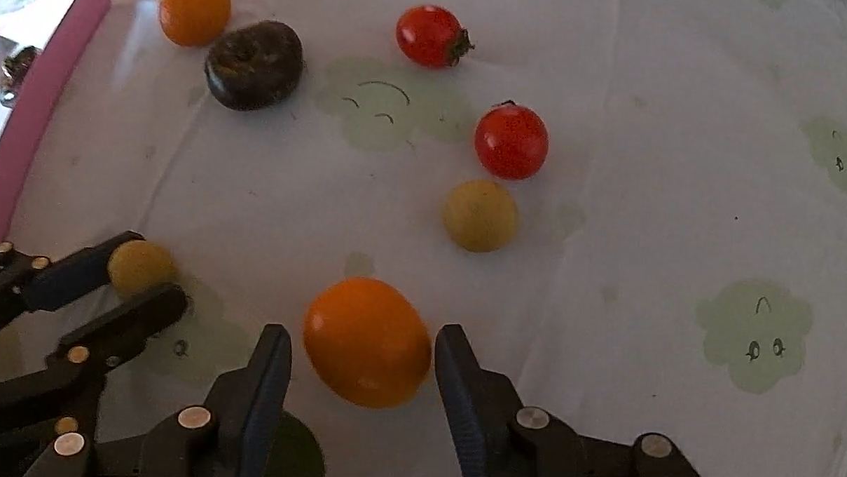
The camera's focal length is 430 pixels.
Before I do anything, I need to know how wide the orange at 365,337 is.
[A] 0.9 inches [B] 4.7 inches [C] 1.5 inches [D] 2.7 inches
C
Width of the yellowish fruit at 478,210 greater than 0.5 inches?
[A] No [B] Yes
B
